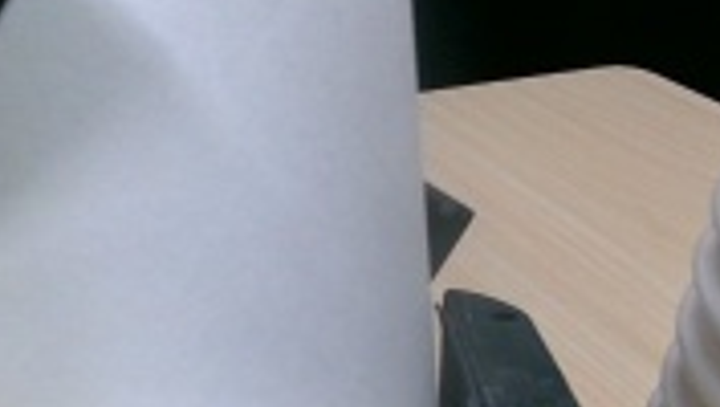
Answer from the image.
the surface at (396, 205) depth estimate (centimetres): 8.0
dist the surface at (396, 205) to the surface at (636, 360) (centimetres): 29.8
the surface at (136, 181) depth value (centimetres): 6.7
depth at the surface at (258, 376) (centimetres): 6.9
